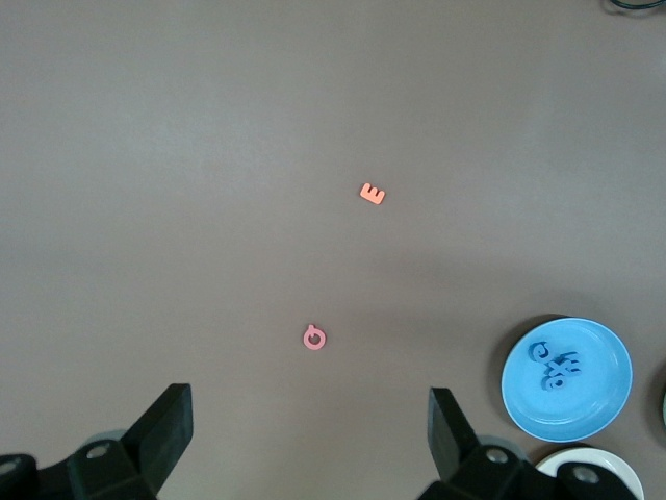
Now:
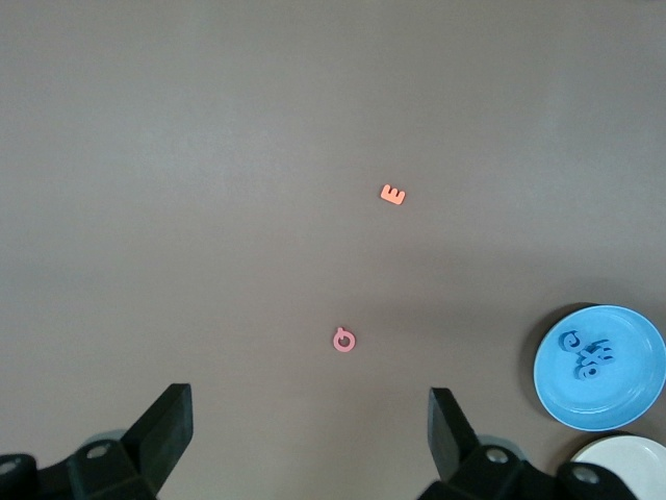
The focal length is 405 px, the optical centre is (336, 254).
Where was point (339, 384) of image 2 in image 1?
[307, 382]
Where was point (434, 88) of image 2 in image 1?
[420, 89]
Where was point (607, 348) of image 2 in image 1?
[574, 360]
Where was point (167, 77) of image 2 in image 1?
[149, 58]
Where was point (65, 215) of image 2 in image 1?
[33, 192]
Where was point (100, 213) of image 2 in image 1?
[71, 192]
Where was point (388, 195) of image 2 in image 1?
[368, 194]
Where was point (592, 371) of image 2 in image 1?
[559, 382]
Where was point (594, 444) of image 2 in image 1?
[556, 455]
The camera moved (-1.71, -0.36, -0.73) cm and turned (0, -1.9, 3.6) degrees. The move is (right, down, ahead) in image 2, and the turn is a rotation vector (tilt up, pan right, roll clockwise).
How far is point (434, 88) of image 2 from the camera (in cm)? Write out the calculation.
Same point in image 1: (420, 89)
Lens distortion: small
Without the rotation = (420, 89) rotated by (0, 1.9, -3.6) degrees = (423, 82)
Shift in x = 423 − 434 = -11 px
Pixels from centre = 423 − 336 = 87 px
Depth = (focal length × move right − pixels from centre × move ahead) ÷ shift = (405 × (-1.71) − 87 × (-0.73)) ÷ (-11) = (-692.55 − (-63.51)) ÷ (-11) = -629.04 ÷ (-11) = 57.2 cm
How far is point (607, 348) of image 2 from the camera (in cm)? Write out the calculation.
Same point in image 1: (574, 360)
Lens distortion: small
Without the rotation = (574, 360) rotated by (0, 1.9, -3.6) degrees = (599, 346)
Shift in x = 599 − 607 = -8 px, too small to triangulate
Depth ≈ 60.9 cm
